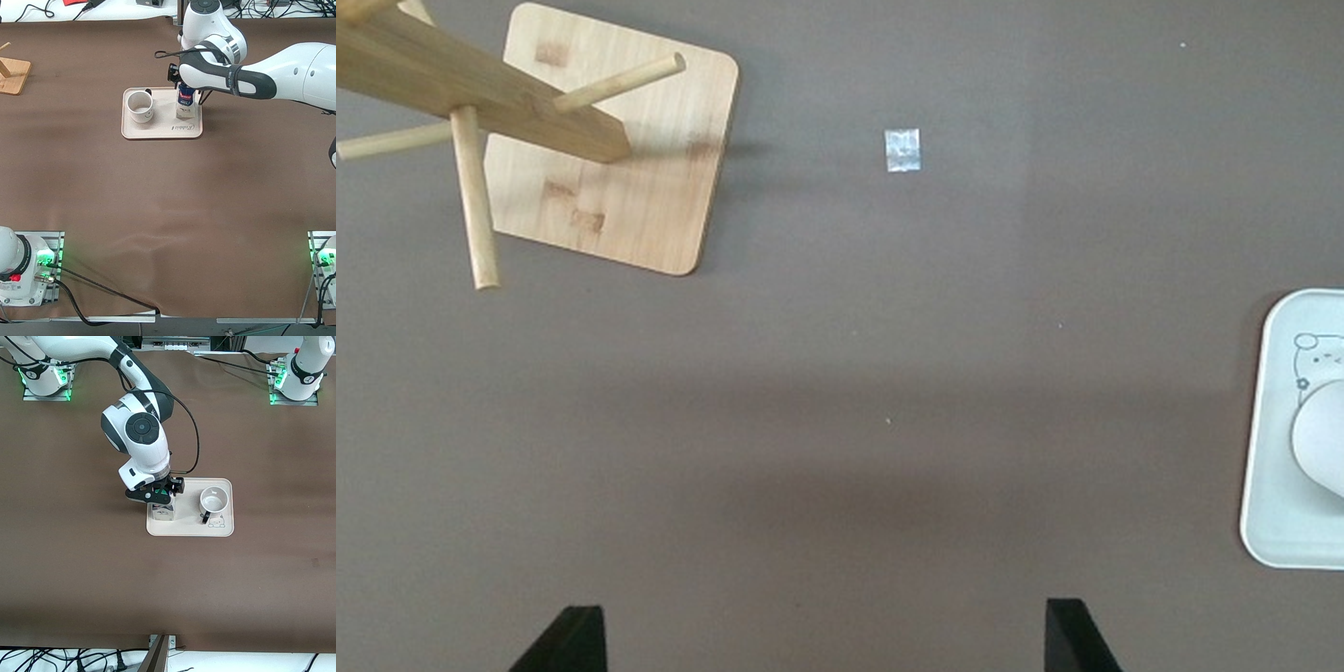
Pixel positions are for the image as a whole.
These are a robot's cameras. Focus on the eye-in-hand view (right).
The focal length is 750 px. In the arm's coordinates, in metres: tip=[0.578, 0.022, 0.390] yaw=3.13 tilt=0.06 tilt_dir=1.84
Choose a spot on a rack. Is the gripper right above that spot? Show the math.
Rack: at (623, 154)
Going straight down, the gripper lands at: (855, 343)
Error right in the picture ~ -0.162 m
Error up in the picture ~ 0.141 m
Picture right, in the arm's axes = (cos(yaw), sin(yaw)) = (cos(3.13), sin(3.13)) = (-1.000, 0.012)
Picture up, in the arm's axes = (-sin(yaw), cos(yaw)) = (-0.012, -1.000)
Move = error right * picture right + error up * picture up = -0.162 * (-1.000, 0.012) + 0.141 * (-0.012, -1.000) = (0.160, -0.143) m
Goal = tip + move = (0.578, 0.022) + (0.160, -0.143) = (0.738, -0.121) m
Length of the move = sqrt(0.160**2 + (-0.143)**2) = 0.215 m
Lined up (within 0.02 m)? 0.215 >= 0.02, so no
